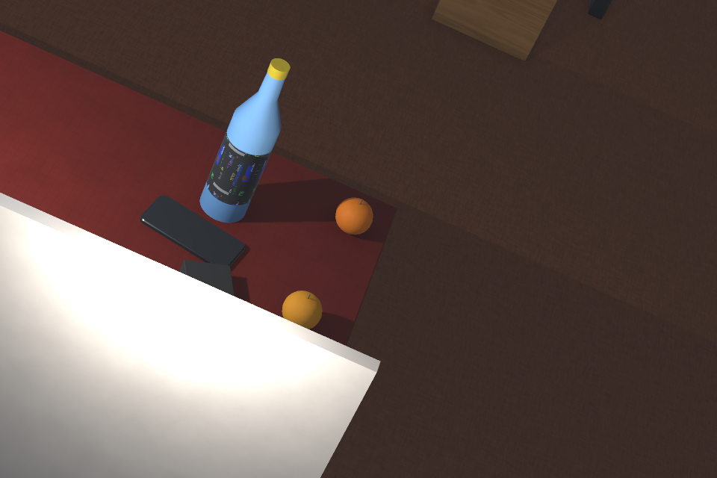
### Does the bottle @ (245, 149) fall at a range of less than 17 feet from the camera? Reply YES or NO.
YES.

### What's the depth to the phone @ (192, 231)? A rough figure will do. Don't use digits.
Nine feet.

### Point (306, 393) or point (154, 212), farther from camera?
Point (154, 212).

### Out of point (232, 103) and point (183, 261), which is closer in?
Point (183, 261).

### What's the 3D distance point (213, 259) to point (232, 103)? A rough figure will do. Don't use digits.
Five feet.

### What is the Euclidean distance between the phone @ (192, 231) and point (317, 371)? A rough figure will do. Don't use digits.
Two feet.

